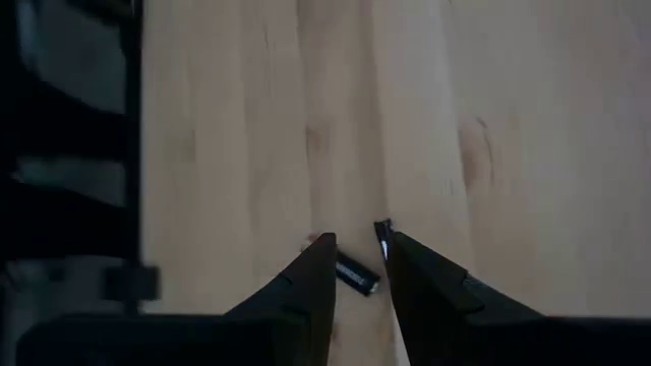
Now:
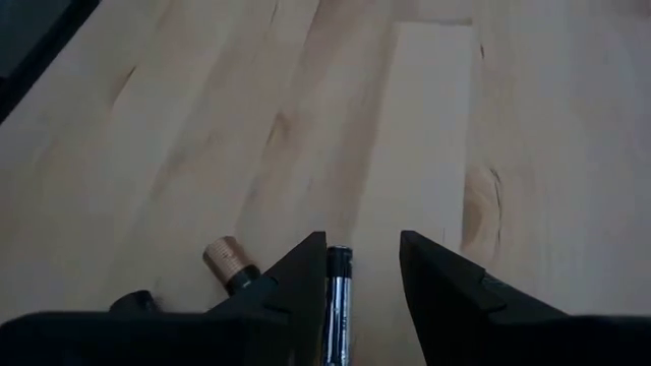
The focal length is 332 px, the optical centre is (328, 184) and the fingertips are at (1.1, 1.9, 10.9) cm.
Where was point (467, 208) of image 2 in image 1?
[464, 159]
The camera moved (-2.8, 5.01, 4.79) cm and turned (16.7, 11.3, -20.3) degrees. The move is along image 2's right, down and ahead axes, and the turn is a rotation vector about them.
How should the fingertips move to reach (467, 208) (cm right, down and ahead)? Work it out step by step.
In image 1: (464, 159)
Lens distortion: small
With the camera's turn undone = (464, 159) rotated by (-16.7, -11.3, 20.3) degrees = (380, 291)
Shift in x = 380 - 467 = -87 px
Pixels from centre = 380 - 328 = 52 px
Depth = (focal length * move right - pixels from centre * move ahead) / shift = (332 * (-2.8) - 52 * 4.79) / (-87) = (-929.6 - 249.08) / (-87) = -1178.68 / (-87) = 13.5 cm
Right of the camera = (x - centre x) * depth / focal length = (467 - 328) * 13.5 / 332 = 5.7 cm
Down from the camera = (y - centre y) * depth / focal length = (208 - 184) * 13.5 / 332 = 1.0 cm
Offset = (right, down, depth) - fingertips = (5.7, 1.0, 13.5) - (1.1, 1.9, 10.9) = (4.6, -0.9, 2.6) cm
Between the fingers? no
